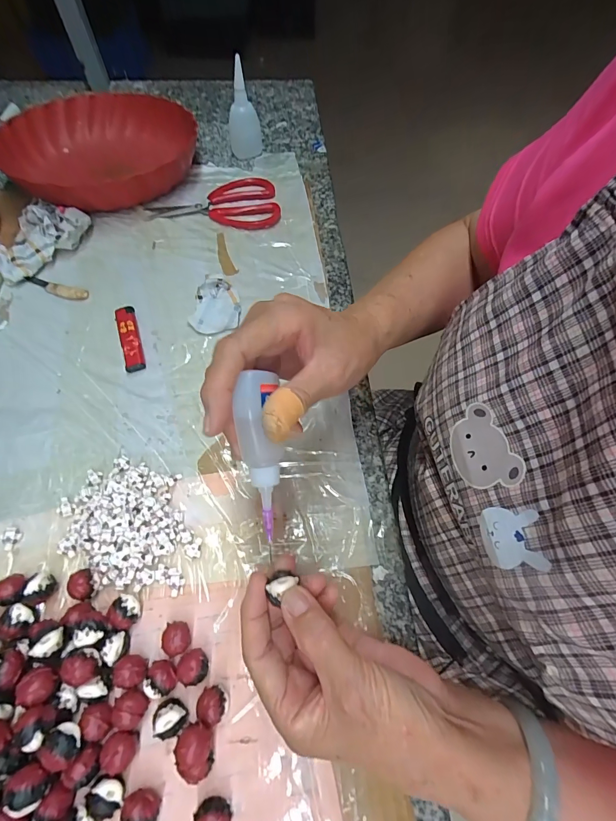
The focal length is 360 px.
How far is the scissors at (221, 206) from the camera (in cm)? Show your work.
Edges: (144, 206), (280, 206)
True span across the line of sight ~ 17.3 cm
Span in pixels = 280 - 144 = 136 px
Depth = focal length * true span / span in pixels = 360 * 17.3 / 136 = 45.8 cm
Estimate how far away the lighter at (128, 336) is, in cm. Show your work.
Edges: (123, 307), (137, 371)
True span across the line of sight ~ 6.6 cm
Span in pixels = sqrt((137 - 123)**2 + (371 - 307)**2) = 66 px
Depth = focal length * true span / span in pixels = 360 * 6.6 / 66 = 36.0 cm
